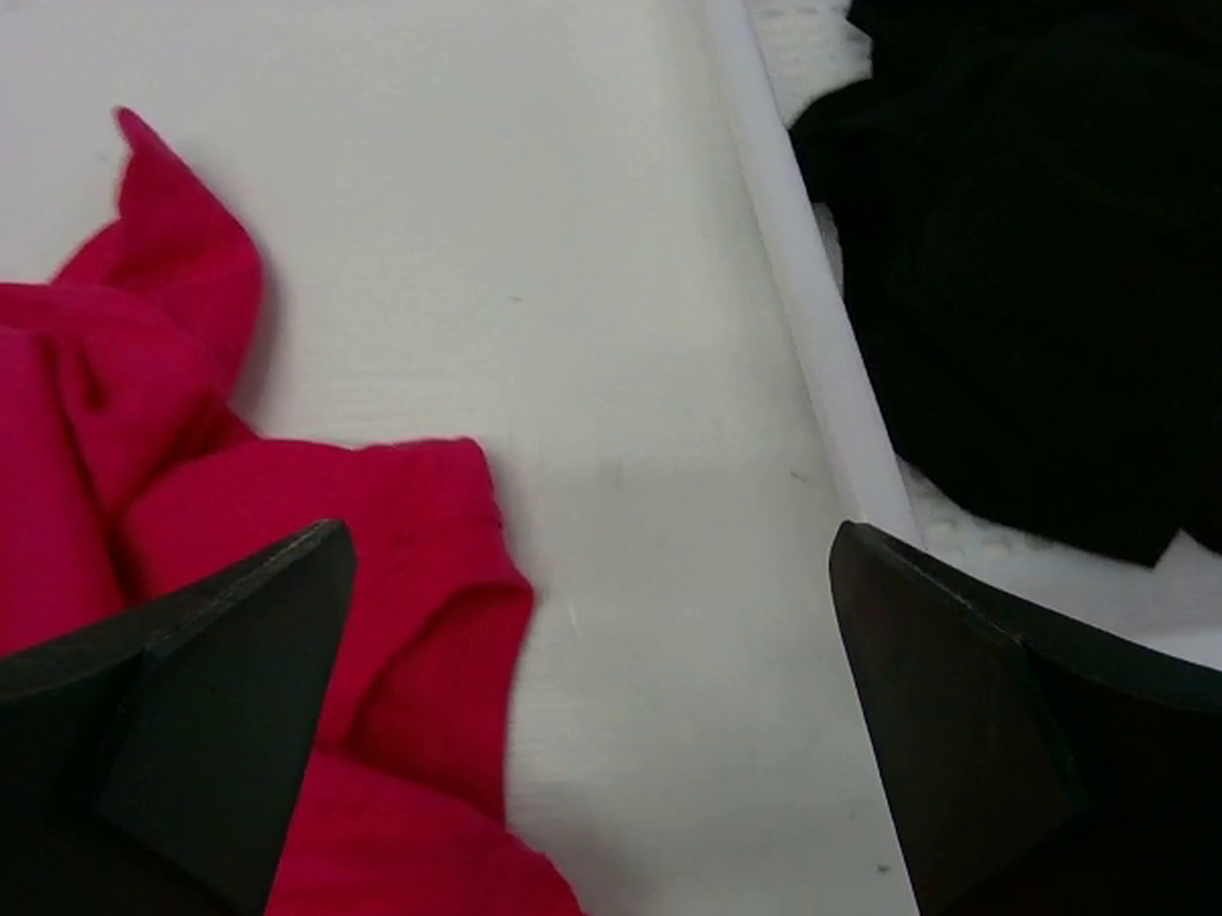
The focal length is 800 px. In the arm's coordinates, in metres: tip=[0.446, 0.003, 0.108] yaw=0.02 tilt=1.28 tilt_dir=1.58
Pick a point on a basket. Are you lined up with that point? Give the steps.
Basket: pixel (1044, 207)
Spot straight below the gripper: (576, 639)
Gap right in the picture: about 0.146 m
Gap up in the picture: about 0.124 m
Picture right, in the arm's axes = (cos(yaw), sin(yaw)) = (cos(0.02), sin(0.02)) = (1.000, 0.020)
Picture up, in the arm's axes = (-sin(yaw), cos(yaw)) = (-0.020, 1.000)
Move = gap right * picture right + gap up * picture up = 0.146 * (1.000, 0.020) + 0.124 * (-0.020, 1.000) = (0.144, 0.127) m
New position = tip + move = (0.446, 0.003) + (0.144, 0.127) = (0.590, 0.130) m
Length of the move = sqrt(0.144^2 + 0.127^2) = 0.192 m
Lined up (within 0.02 m)? 0.192 >= 0.02, so no
